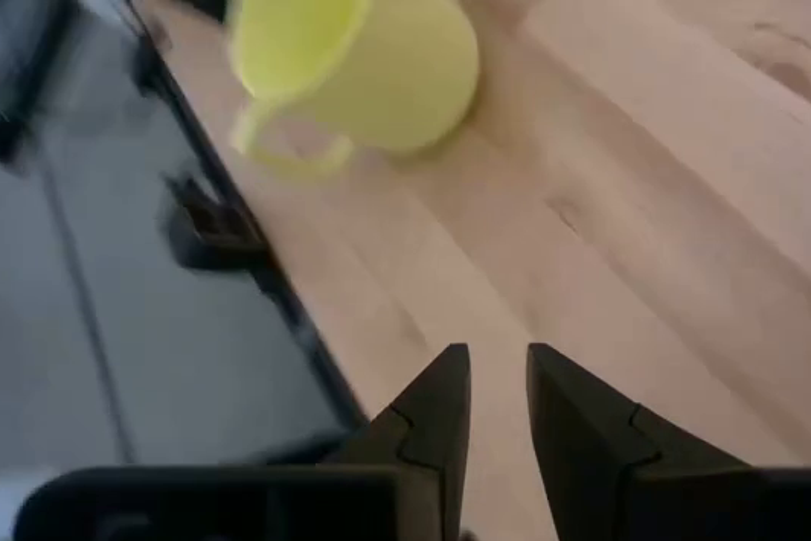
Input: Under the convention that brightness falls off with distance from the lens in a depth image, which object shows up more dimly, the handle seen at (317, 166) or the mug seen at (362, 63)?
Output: The handle.
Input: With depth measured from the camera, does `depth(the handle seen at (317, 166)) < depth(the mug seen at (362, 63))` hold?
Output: No.
